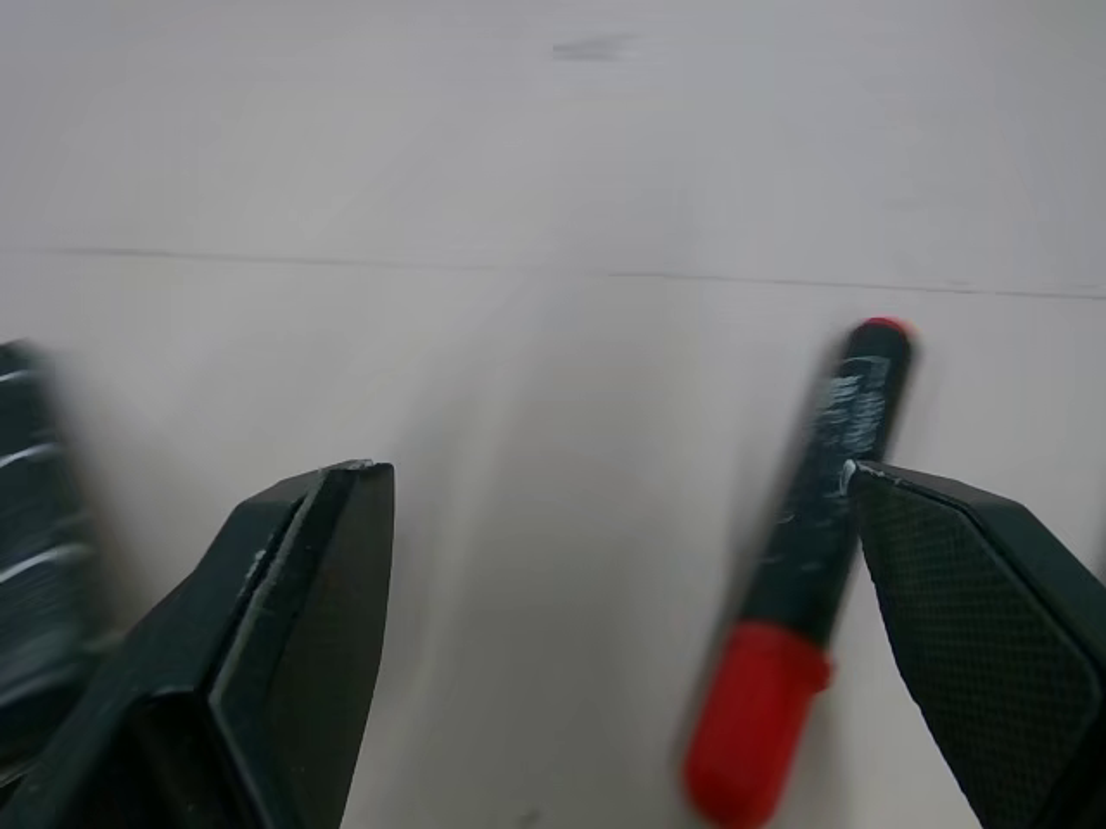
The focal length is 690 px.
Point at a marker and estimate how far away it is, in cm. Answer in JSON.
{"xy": [773, 665], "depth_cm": 12.0}
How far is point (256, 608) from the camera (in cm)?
6.0
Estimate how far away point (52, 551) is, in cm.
13.0
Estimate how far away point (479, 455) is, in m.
0.159
